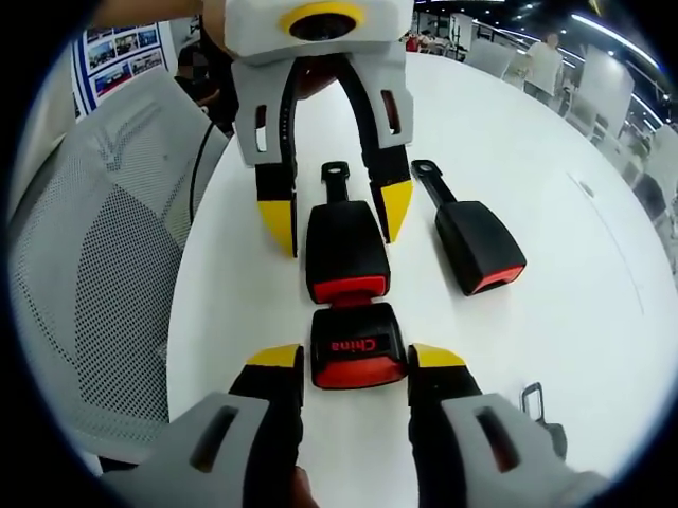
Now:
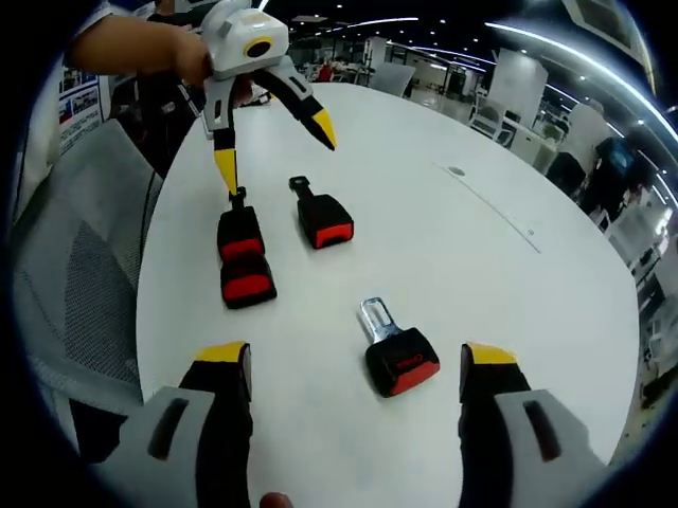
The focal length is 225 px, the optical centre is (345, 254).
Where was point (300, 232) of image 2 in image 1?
[440, 257]
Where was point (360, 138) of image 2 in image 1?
[485, 119]
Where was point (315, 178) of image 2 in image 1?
[448, 165]
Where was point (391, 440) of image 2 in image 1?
out of view
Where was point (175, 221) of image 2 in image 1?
[236, 203]
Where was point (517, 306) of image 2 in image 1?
out of view
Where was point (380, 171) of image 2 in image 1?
[521, 172]
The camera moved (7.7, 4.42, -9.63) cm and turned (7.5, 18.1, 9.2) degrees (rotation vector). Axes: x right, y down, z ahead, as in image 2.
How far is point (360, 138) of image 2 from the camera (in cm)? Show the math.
In image 1: (485, 119)
Lens distortion: too large to triangulate
Depth ≈ 50.5 cm
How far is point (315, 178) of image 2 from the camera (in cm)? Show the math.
In image 1: (448, 165)
Lens distortion: too large to triangulate
Depth ≈ 36.1 cm
